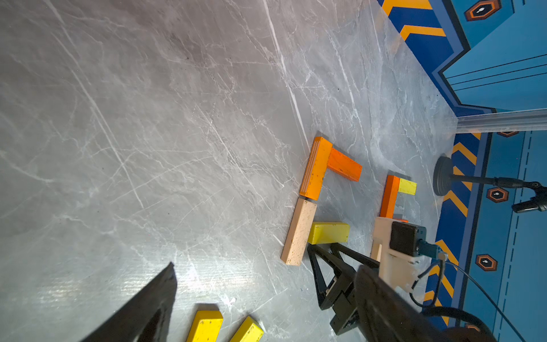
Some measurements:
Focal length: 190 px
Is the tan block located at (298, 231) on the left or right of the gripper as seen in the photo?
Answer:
Right, as far as I can tell.
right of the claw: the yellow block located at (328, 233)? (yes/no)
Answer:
Yes.
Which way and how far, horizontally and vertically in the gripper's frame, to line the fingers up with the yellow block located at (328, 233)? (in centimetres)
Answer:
Shift 10.0 cm to the right and 14.2 cm down.
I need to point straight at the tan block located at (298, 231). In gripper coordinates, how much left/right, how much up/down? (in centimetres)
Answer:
To line the gripper up with the tan block located at (298, 231) in its own frame, it should move 4.5 cm to the right and 11.1 cm down.
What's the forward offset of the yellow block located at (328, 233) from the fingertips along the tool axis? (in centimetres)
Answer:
Approximately 17.2 cm.
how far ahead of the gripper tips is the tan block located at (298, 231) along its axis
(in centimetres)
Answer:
About 14.5 cm, forward only.
